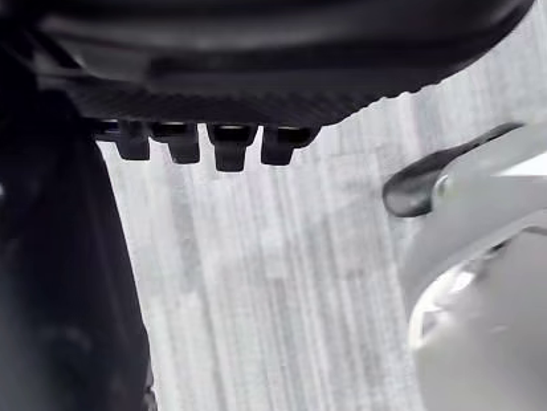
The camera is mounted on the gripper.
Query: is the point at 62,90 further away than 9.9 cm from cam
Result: No
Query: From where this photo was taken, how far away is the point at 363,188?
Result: 61.5 cm
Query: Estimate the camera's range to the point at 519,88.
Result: 56.2 cm
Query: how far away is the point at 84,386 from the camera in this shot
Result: 5.9 cm
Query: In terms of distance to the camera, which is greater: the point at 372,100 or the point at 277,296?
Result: The point at 277,296
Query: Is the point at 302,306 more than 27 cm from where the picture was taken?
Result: Yes
